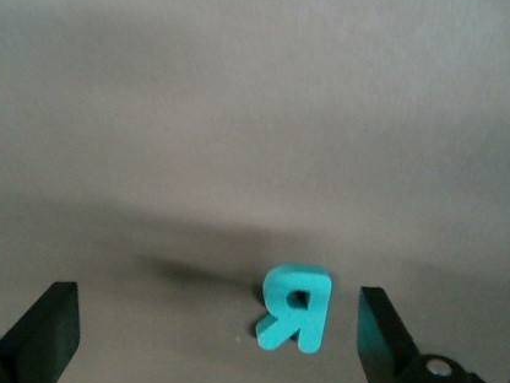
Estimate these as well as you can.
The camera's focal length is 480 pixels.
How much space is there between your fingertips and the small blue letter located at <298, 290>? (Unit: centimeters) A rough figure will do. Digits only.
4

